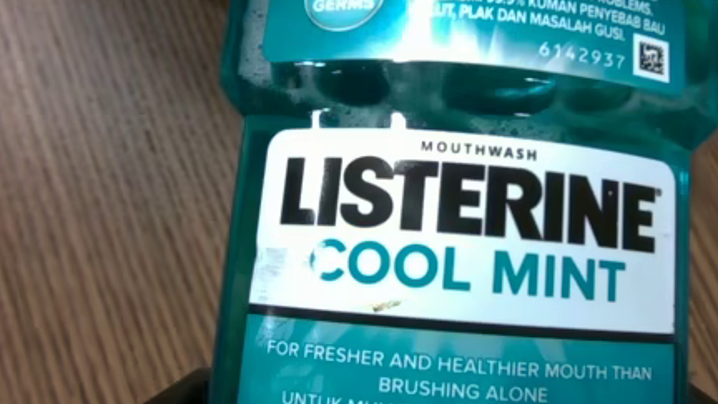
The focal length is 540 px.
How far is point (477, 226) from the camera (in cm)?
6.6
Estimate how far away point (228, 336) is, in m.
0.071
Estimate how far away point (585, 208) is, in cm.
6.8
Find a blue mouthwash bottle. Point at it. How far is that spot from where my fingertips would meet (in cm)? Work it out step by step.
Where the fingertips would meet: pixel (435, 397), depth ≈ 9.5 cm
Blue mouthwash bottle: pixel (472, 49), depth ≈ 6.6 cm
Ahead = object depth - fingertip depth = 6.6 - 9.5 = -2.9 cm
Right of the fingertips ≈ 0.5 cm
Down from the fingertips ≈ -5.3 cm
Distance = √(ahead² + right² + down²) = √((-2.9)² + 0.5² + (-5.3)²) = 6.1 cm
